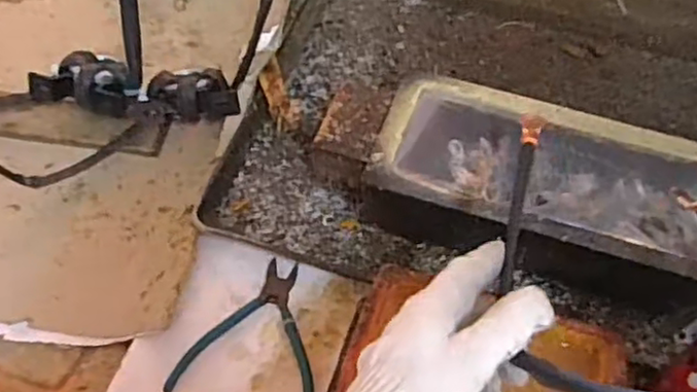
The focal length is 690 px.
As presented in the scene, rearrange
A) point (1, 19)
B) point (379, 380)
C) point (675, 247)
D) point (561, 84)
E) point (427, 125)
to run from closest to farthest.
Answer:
point (379, 380), point (675, 247), point (427, 125), point (561, 84), point (1, 19)

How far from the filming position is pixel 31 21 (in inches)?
32.75

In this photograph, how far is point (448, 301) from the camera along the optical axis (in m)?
0.38

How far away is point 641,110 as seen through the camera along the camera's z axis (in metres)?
0.73

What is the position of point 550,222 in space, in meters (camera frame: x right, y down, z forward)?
(0.166, 0.022, 0.558)

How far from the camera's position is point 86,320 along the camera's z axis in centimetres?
62.7

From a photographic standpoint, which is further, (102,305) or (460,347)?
(102,305)

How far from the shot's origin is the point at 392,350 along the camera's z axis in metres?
0.35

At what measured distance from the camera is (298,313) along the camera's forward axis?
0.61m

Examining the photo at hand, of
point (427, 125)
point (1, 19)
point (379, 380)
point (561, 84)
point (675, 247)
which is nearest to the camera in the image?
point (379, 380)

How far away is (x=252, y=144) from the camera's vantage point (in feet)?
2.31

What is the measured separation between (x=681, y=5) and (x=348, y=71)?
45.3 cm

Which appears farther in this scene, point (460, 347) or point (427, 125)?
point (427, 125)

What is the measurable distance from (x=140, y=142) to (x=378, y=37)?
0.29 metres

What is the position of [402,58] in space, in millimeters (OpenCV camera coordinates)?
(61, -157, 780)

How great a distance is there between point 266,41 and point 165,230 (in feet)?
0.72

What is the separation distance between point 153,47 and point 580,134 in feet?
1.66

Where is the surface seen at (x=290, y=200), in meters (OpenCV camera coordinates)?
(-0.056, 0.004, 0.672)

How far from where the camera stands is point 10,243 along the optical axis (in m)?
0.67

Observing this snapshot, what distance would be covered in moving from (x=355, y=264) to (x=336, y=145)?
110 mm

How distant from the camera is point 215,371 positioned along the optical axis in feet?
1.90

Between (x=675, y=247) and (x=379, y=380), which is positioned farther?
(x=675, y=247)

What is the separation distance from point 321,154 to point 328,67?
0.17 metres
